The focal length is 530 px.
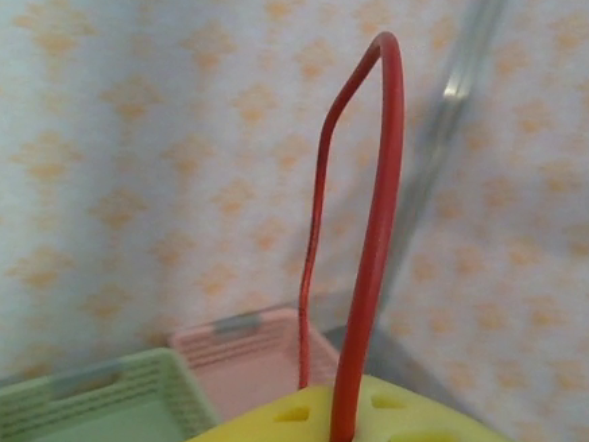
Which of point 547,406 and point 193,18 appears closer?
point 193,18

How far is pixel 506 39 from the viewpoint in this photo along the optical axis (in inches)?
29.13

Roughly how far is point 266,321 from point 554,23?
1.930 ft

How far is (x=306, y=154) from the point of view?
70.7cm

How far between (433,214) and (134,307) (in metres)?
0.49

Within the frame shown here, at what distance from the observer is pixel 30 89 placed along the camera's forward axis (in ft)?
1.54

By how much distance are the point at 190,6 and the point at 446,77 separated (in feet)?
1.43

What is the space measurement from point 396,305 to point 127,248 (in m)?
0.52

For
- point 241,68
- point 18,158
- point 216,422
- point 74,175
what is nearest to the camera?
point 18,158

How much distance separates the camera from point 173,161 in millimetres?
590

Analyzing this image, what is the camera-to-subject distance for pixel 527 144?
2.406 feet

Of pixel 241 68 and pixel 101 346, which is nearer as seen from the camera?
pixel 241 68

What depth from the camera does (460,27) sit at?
756mm

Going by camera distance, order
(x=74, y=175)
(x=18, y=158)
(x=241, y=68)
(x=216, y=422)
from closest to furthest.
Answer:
(x=18, y=158) < (x=74, y=175) < (x=241, y=68) < (x=216, y=422)

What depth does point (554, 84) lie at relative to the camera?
69.4 centimetres

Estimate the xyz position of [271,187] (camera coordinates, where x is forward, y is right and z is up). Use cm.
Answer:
(69.9, -2.9, 4.3)

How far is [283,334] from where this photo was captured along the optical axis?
0.85 m

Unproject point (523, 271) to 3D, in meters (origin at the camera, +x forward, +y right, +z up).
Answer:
(0.761, 0.340, -0.075)

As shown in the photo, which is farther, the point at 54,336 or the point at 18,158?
the point at 54,336

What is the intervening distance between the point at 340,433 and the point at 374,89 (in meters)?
0.69

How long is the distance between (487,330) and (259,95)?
51.4 cm

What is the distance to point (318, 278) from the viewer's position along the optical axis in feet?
2.85

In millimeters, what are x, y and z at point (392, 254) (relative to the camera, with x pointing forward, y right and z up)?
(925, 174, -58)
